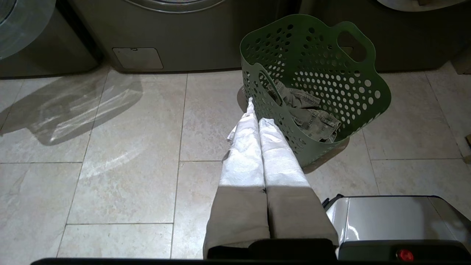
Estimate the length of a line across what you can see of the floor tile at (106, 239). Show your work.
True size ≈ 32.7 cm
Endpoints: (62, 239), (170, 241)
Size in the image = sqrt((170 - 62)^2 + (241 - 239)^2) = 108 px
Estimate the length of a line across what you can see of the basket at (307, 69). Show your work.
True size ≈ 41.0 cm
Endpoints: (275, 21), (351, 134)
Size in the image = sqrt((351 - 275)^2 + (134 - 21)^2) = 136 px
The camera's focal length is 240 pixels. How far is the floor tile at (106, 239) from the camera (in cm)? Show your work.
Depth = focal length * true size / size in the image = 240 * 32.7 / 108 = 72.7 cm
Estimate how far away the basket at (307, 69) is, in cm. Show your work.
Depth = focal length * true size / size in the image = 240 * 41.0 / 136 = 72.4 cm
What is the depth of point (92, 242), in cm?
70.4
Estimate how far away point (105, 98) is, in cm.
92.8
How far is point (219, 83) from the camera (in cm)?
95.9
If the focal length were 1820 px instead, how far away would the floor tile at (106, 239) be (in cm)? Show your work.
Depth = focal length * true size / size in the image = 1820 * 32.7 / 108 = 551.1 cm
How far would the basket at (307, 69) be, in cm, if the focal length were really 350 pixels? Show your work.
Depth = focal length * true size / size in the image = 350 * 41.0 / 136 = 105.5 cm
